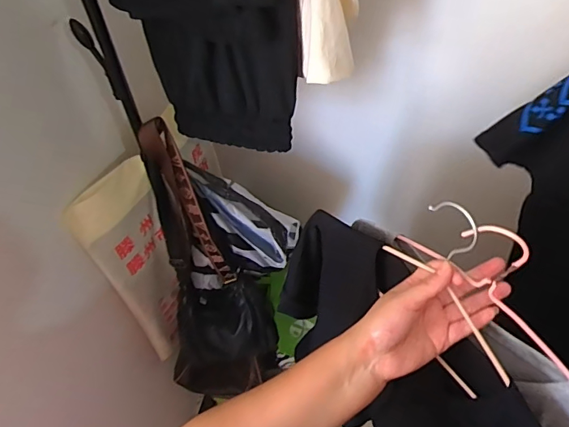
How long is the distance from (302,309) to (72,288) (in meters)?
0.40

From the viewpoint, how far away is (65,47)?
63.2 cm

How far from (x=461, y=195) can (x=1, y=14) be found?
0.80 metres

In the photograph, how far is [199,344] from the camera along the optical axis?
98.7 centimetres

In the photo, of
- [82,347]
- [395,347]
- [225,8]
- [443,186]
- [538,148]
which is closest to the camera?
[395,347]

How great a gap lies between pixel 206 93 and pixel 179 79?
0.05 metres

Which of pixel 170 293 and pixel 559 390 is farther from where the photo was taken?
pixel 170 293

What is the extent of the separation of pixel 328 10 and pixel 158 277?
606 mm

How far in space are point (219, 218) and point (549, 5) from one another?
637mm

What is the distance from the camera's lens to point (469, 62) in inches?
29.17

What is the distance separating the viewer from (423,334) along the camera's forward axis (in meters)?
0.45

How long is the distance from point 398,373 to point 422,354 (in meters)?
0.03

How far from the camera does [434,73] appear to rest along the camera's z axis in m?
0.77

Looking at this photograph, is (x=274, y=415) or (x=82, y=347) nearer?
(x=274, y=415)

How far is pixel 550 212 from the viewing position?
63.3 centimetres

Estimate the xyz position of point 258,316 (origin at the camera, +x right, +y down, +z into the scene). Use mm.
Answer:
(-57, 223, 976)

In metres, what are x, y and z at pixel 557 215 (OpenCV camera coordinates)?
(0.379, 0.003, 0.624)

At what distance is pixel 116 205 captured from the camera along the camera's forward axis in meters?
0.74

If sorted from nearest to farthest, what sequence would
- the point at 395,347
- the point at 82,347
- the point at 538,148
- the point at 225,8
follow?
1. the point at 395,347
2. the point at 225,8
3. the point at 538,148
4. the point at 82,347

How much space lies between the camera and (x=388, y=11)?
0.78m

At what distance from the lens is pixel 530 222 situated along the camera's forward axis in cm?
66.5

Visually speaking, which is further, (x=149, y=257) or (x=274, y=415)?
(x=149, y=257)

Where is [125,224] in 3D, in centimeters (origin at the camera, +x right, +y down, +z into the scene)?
(-26.9, 1.9, 76.1)
